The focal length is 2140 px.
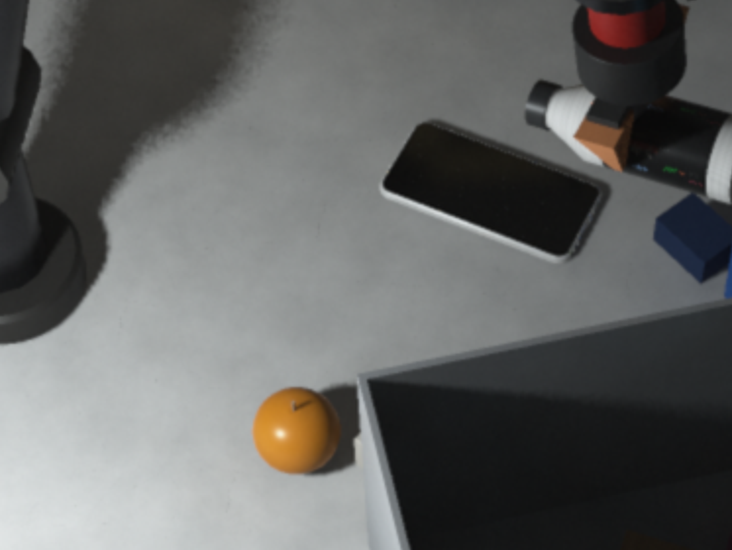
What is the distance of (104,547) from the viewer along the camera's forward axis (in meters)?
1.460

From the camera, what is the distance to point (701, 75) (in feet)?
5.485

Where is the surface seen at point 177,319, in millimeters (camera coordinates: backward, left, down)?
(-1560, 136, 32)

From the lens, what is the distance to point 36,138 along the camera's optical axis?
1.657 m

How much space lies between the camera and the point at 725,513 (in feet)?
4.772

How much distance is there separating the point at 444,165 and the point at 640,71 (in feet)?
1.316

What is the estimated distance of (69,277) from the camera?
60.74 inches

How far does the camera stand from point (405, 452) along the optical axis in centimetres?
135.3

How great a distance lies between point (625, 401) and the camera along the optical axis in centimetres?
136.1

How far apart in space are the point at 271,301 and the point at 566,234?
222 millimetres

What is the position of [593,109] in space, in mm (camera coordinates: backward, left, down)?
(-1261, -134, -98)

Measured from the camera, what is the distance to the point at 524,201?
1599 millimetres
